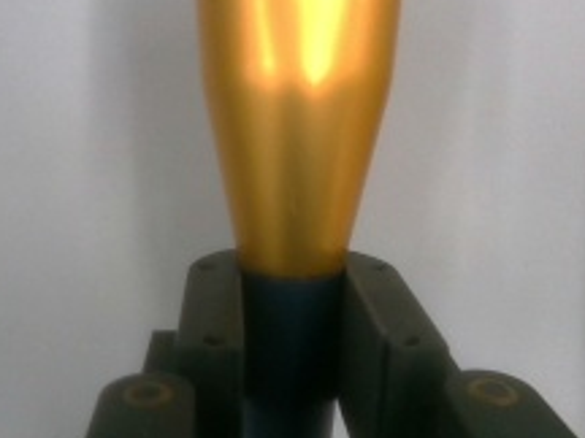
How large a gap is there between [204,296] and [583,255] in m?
0.11

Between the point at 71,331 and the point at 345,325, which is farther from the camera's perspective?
the point at 71,331

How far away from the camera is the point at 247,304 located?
9.0 centimetres

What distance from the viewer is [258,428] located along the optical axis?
0.09m

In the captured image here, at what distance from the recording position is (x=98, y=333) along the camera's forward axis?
0.14 m

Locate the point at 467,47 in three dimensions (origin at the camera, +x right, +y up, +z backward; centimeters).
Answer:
(4.2, 4.2, -15.2)

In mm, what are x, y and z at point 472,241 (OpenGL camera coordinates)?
(44, -6, -151)

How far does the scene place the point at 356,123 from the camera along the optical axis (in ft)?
0.27

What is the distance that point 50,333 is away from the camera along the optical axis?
0.14 metres

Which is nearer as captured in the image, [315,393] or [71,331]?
[315,393]

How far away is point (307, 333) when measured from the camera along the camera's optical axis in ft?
0.29

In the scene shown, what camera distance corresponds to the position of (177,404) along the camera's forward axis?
2.51 inches

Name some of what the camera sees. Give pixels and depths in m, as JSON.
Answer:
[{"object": "brush", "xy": [285, 382], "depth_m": 0.089}]

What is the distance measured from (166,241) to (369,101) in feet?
0.24

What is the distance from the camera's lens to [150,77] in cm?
14.1

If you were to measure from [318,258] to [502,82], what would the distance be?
0.297 ft

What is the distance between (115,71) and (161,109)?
0.56 inches
